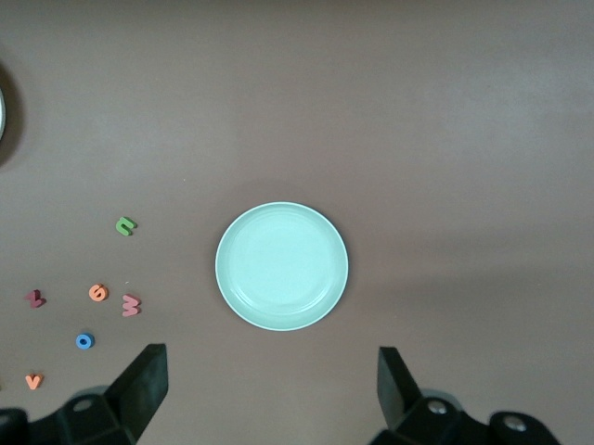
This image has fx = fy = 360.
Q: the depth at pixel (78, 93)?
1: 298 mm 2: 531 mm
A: 2
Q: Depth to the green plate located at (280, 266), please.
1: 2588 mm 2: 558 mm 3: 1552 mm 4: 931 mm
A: 2
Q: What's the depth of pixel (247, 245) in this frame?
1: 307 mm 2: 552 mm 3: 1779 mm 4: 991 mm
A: 2
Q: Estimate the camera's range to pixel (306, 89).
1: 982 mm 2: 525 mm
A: 2
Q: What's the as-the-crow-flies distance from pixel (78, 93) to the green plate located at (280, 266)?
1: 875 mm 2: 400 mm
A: 2
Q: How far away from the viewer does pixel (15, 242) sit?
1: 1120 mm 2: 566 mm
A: 2
